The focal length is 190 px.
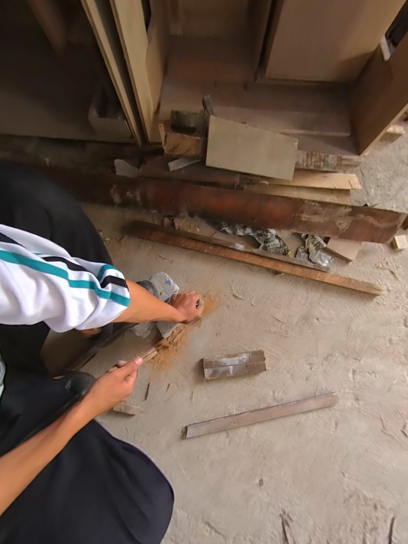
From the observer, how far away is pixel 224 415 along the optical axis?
596 millimetres

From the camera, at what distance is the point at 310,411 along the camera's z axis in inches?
23.60

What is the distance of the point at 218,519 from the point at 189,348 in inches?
18.24

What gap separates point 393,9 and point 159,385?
5.114ft

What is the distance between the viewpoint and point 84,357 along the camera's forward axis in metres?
0.608

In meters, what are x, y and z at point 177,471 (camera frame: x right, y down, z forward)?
(-0.078, 0.594, 0.560)

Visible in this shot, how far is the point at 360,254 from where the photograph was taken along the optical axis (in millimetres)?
744

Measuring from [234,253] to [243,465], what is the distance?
66.8 centimetres

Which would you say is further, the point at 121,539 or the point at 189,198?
the point at 189,198

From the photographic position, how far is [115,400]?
1.177 feet

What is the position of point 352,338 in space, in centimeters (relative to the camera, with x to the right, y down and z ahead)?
(52.1, 23.4, 65.9)

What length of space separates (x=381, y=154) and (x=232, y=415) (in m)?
1.290

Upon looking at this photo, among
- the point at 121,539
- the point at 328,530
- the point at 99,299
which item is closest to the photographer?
the point at 99,299

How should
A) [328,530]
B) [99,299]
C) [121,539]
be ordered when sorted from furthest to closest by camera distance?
[328,530]
[121,539]
[99,299]

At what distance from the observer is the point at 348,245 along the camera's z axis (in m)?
0.729

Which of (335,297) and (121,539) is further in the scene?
(335,297)

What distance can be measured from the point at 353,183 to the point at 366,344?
2.084ft

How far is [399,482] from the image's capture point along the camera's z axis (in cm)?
55.2

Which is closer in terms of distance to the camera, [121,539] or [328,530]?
[121,539]

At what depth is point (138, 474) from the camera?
1.200 ft

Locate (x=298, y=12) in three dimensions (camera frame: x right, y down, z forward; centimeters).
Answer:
(35.3, -97.4, 70.6)

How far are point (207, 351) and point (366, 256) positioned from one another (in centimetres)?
72.0

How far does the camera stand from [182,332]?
2.165 feet
